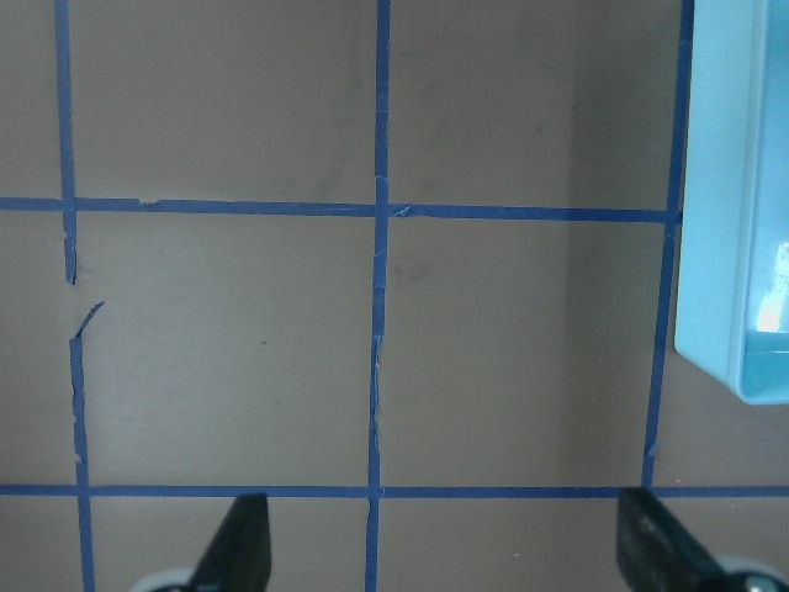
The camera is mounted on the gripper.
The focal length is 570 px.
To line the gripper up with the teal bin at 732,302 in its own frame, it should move 22.2 cm right and 2.6 cm up.
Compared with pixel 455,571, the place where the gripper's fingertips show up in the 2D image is higher.
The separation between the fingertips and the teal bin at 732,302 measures 33.2 cm.
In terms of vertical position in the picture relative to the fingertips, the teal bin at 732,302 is further up.
